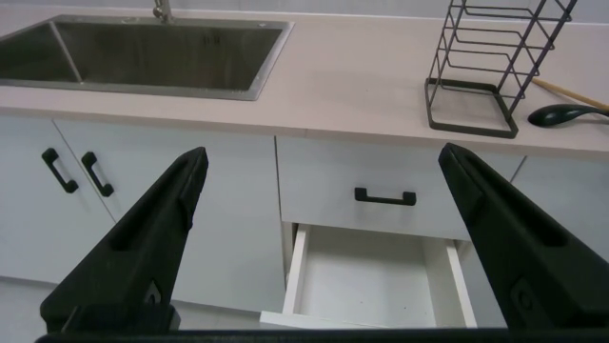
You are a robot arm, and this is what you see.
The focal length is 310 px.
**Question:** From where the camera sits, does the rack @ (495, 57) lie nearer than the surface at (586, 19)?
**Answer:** Yes

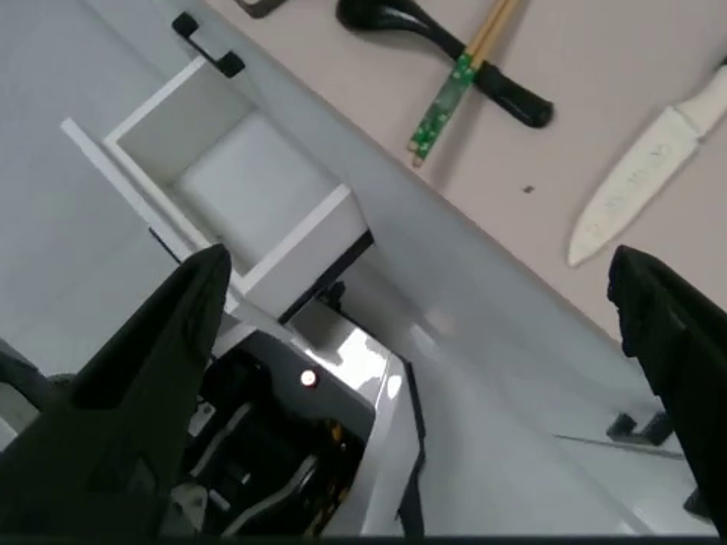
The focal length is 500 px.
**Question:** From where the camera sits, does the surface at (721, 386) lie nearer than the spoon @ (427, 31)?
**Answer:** Yes

